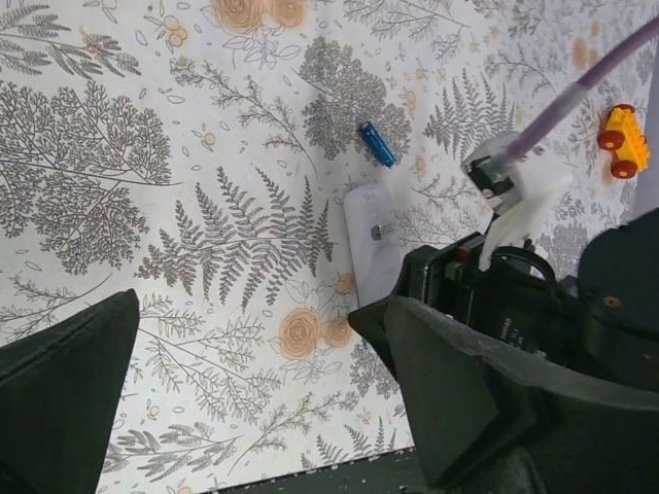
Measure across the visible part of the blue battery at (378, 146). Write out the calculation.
True size ≈ 4.3 cm
Edges: (362, 124), (392, 165)
Size in the image = √((392 − 362)² + (165 − 124)²) = 51 px
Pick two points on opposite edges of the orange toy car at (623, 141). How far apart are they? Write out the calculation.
True size ≈ 5.8 cm
Edges: (604, 149), (642, 134)
Size in the image = √((642 − 604)² + (149 − 134)²) = 41 px
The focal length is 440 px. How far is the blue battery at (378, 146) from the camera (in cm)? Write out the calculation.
Depth = focal length × true size ÷ size in the image = 440 × 4.3 ÷ 51 = 37.1 cm
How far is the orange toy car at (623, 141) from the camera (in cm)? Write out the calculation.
Depth = focal length × true size ÷ size in the image = 440 × 5.8 ÷ 41 = 62.2 cm
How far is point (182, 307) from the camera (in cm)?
28.8
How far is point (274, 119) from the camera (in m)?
0.314
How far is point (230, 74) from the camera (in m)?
0.292
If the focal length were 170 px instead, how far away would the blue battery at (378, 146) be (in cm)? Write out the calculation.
Depth = focal length × true size ÷ size in the image = 170 × 4.3 ÷ 51 = 14.3 cm
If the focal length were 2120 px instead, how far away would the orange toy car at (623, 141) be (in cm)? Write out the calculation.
Depth = focal length × true size ÷ size in the image = 2120 × 5.8 ÷ 41 = 299.9 cm
